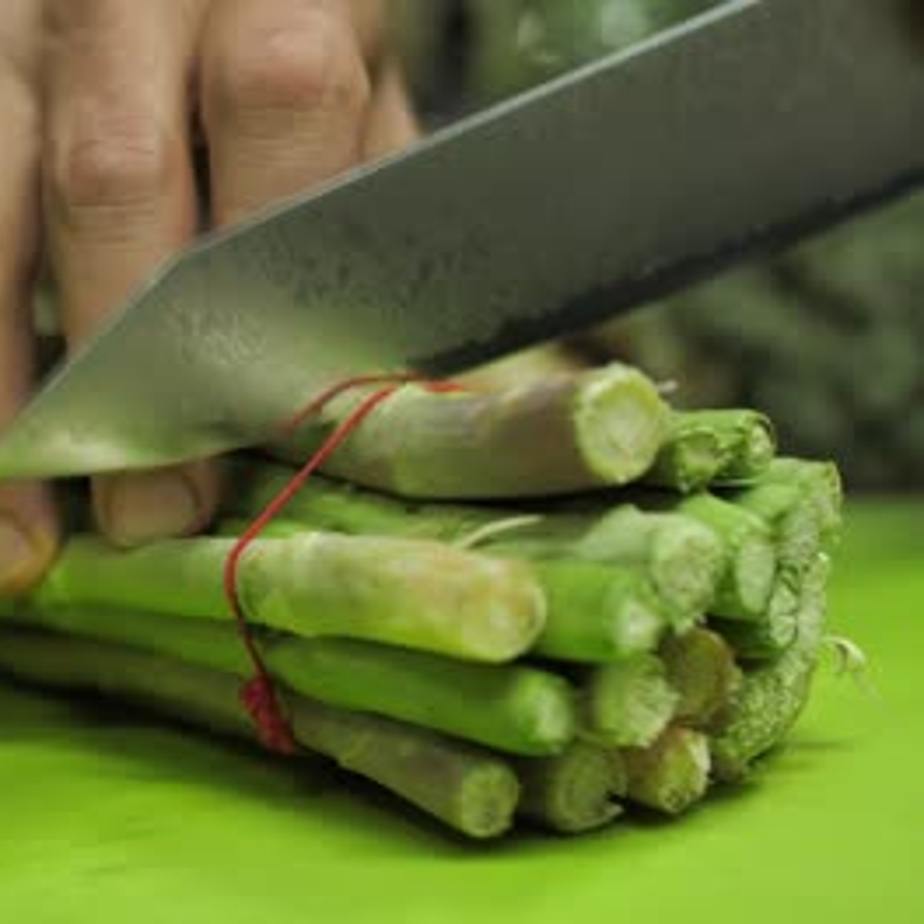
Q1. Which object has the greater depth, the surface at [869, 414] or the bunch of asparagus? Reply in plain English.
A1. Of the surface at [869, 414] and the bunch of asparagus, the one farther from the camera is the surface at [869, 414].

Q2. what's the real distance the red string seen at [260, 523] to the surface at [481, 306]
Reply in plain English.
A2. The vector from the red string seen at [260, 523] to the surface at [481, 306] has a length of 5.5 cm.

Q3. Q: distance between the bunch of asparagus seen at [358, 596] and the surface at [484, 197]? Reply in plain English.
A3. distance from the bunch of asparagus seen at [358, 596] to the surface at [484, 197] is roughly 7.8 cm

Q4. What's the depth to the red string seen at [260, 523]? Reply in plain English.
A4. Measured from the camera, the red string seen at [260, 523] is 45.9 cm away.

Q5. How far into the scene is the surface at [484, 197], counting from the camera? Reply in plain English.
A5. The depth of the surface at [484, 197] is 47.3 cm.

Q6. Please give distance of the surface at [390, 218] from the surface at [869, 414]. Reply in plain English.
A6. The surface at [390, 218] and the surface at [869, 414] sit about 22.7 cm from each other.

